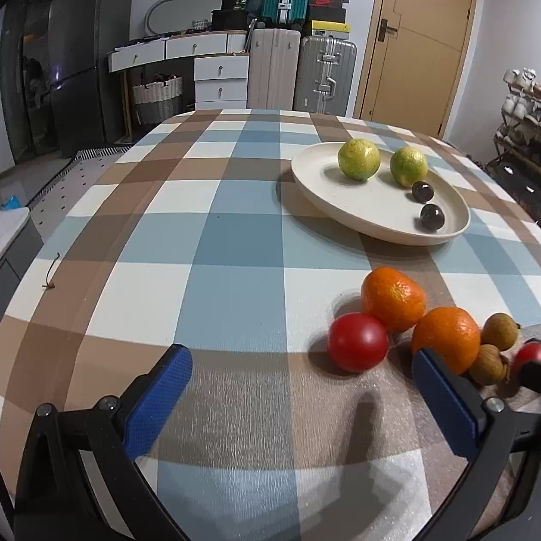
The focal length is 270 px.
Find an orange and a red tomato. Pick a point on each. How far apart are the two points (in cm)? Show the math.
Orange: at (391, 296), depth ≈ 13.2 cm
Red tomato: at (358, 341), depth ≈ 12.2 cm
Difference in the image plane ≈ 2.8 cm
Depth difference = 13.2 - 12.2 = 1.0 cm
Straight-line distance = √(difference in the image plane² + depth difference²) = √(2.8² + 1.0²) = 3.0 cm
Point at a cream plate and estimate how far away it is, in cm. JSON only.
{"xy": [374, 206], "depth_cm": 25.4}
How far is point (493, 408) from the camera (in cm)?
6.0
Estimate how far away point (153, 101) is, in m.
1.256
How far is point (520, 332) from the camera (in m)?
0.166
